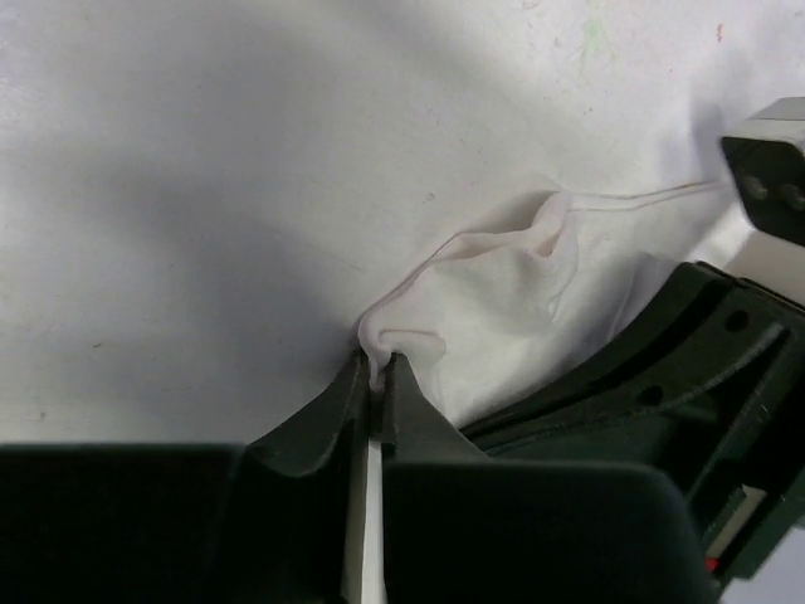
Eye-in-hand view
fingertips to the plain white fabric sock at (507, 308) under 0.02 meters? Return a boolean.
false
